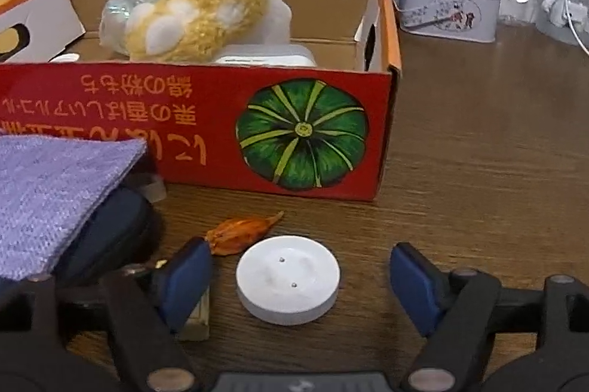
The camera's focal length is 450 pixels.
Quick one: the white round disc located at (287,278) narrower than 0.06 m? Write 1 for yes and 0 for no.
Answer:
1
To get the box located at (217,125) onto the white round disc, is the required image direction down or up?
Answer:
down
